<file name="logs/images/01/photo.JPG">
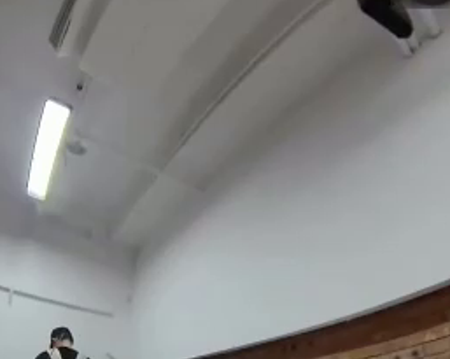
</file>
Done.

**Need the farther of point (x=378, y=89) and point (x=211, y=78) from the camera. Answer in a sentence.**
That's point (x=211, y=78).

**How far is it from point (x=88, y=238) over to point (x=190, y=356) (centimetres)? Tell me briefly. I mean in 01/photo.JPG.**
~237 centimetres

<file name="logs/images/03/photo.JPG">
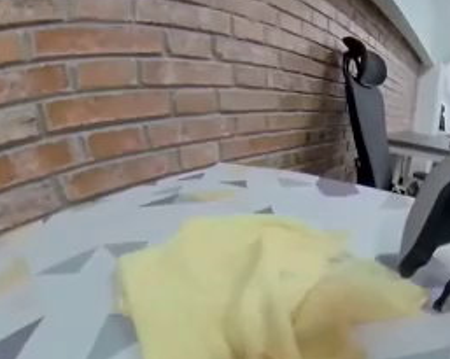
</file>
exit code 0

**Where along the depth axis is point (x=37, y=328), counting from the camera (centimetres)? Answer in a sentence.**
It's about 17 centimetres away.

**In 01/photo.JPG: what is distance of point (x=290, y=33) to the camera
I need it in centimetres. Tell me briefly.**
180 centimetres, roughly.

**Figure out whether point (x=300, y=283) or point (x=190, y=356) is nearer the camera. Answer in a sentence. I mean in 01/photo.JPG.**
Point (x=300, y=283) is the nearer one.

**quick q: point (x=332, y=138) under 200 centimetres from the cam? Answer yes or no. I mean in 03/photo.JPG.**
yes

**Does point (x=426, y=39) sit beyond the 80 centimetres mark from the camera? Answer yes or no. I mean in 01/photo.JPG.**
yes

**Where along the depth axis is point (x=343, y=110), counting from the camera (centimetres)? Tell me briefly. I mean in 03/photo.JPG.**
Maybe 110 centimetres.

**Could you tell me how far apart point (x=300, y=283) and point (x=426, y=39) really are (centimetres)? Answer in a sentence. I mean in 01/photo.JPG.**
The distance is about 171 centimetres.

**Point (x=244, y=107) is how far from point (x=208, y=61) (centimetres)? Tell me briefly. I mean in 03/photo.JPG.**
About 15 centimetres apart.

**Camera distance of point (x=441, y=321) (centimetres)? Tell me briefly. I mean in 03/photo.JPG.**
Looks like 13 centimetres.

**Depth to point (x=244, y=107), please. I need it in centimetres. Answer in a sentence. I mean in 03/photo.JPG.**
I'd estimate 70 centimetres.

